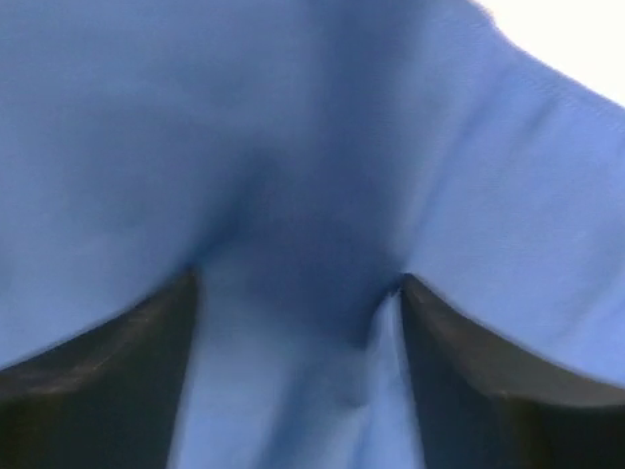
The z-distance from the camera to point [337, 142] is 13.6 cm.
Measured from the camera, point [8, 69] is 12.5 cm away.
Relative to point [347, 134], point [590, 315] is further back by 3.0 cm.
The distance from point [406, 101] to point [347, 134] is 1.7 cm.
Point [143, 144] lies at roughly 13.5 cm from the camera.
The range from the camera to point [371, 94] is 13.1 cm.
